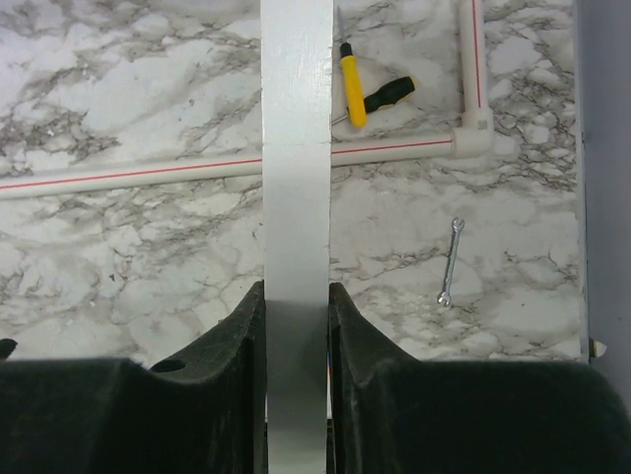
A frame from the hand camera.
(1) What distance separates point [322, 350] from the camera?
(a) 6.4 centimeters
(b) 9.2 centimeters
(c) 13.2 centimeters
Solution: c
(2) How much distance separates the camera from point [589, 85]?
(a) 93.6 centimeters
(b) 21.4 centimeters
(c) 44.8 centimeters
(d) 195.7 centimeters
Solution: c
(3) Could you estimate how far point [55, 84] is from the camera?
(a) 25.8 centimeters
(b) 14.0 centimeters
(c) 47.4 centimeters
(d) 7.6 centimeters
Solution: c
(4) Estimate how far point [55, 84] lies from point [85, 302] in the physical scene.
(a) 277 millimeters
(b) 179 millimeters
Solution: a
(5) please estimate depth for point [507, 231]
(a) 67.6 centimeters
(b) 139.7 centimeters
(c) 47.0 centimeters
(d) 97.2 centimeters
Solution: c
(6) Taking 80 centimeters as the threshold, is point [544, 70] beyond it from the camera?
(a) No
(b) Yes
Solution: a
